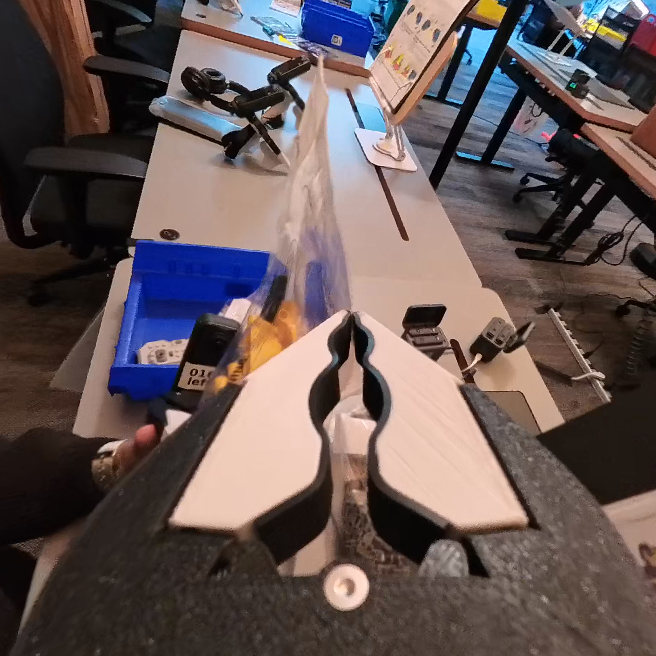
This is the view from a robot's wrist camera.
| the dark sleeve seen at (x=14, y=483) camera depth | 15 inches. |
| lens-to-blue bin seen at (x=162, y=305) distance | 24 inches. |
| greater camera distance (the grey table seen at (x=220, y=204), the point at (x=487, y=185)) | The point at (x=487, y=185). |
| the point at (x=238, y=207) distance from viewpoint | 34 inches. |
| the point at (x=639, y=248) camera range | 105 inches. |
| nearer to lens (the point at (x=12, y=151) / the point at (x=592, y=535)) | The point at (x=592, y=535). |
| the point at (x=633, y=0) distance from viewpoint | 154 inches. |
